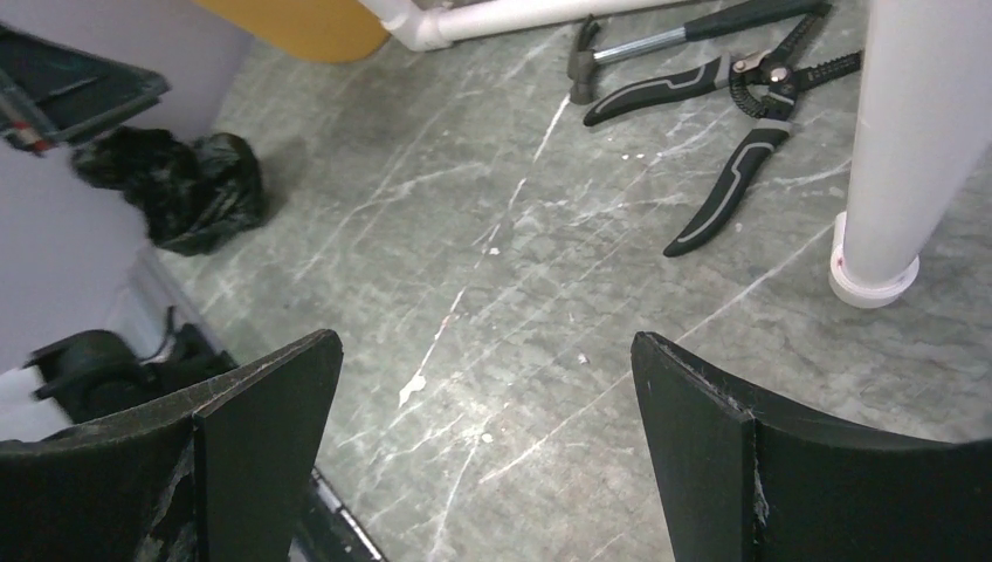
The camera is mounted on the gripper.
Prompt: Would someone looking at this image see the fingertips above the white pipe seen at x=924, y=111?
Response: no

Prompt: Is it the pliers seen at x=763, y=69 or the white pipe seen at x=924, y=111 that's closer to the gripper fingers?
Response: the white pipe

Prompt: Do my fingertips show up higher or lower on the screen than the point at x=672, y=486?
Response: higher

